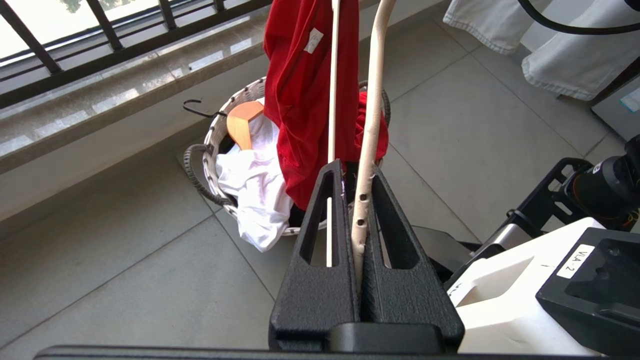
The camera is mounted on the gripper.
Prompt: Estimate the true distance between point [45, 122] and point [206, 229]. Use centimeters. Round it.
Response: 44 cm

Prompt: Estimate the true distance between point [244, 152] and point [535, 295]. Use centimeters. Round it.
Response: 53 cm

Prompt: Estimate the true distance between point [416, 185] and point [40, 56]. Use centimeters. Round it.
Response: 100 cm

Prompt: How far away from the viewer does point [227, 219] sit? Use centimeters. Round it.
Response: 94 cm

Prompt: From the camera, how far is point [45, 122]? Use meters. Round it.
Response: 0.69 m

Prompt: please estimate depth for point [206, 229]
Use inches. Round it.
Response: 36 in

